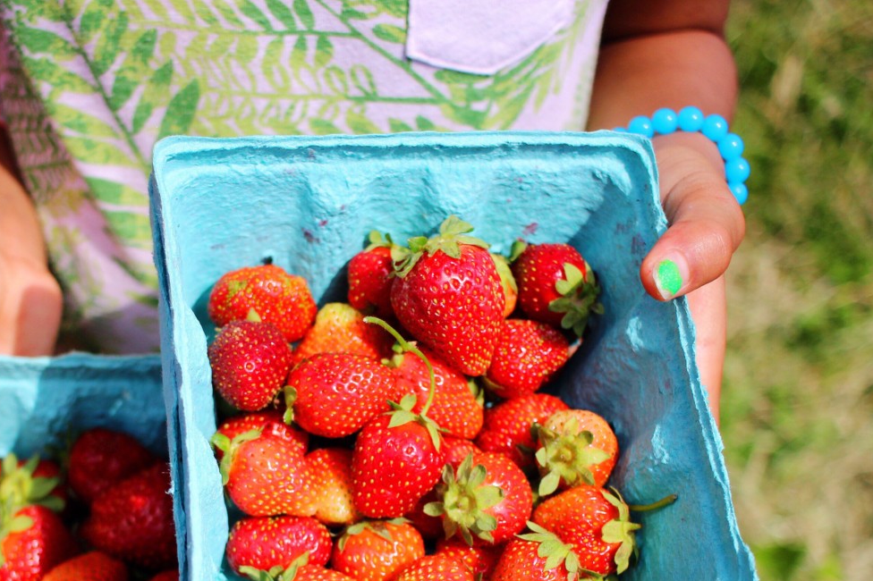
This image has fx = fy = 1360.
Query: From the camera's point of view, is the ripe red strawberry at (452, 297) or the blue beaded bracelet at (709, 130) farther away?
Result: the blue beaded bracelet
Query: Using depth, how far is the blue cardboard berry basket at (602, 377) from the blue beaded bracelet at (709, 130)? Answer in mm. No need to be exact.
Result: approximately 99 millimetres
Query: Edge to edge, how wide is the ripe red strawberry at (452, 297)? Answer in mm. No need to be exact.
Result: approximately 27 millimetres
